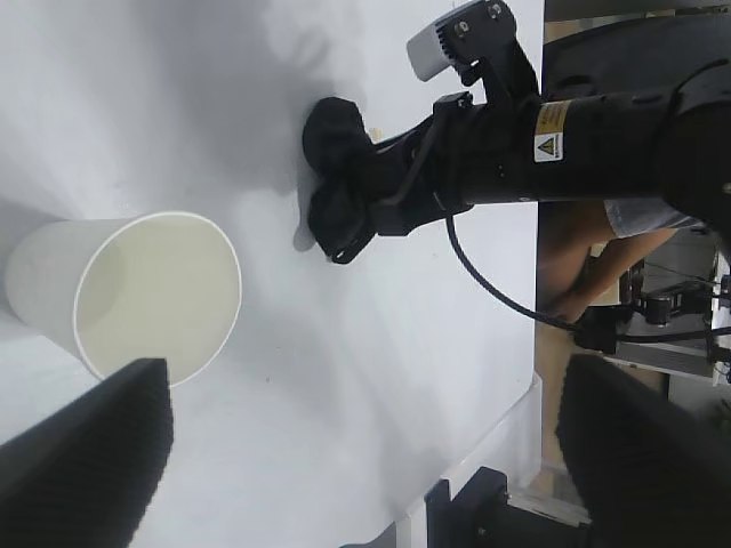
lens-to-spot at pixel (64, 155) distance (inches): 10.2
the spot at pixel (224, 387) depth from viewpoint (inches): 13.8
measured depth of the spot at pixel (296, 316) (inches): 15.7
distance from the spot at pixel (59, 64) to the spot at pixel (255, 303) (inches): 6.8
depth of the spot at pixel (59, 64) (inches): 9.9
